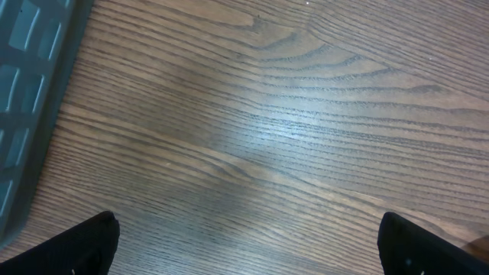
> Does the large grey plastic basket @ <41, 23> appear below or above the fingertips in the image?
above
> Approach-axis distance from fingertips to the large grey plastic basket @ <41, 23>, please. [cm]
8.9
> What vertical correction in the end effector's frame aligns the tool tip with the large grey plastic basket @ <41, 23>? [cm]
up: 6.9
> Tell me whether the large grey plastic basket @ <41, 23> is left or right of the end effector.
left
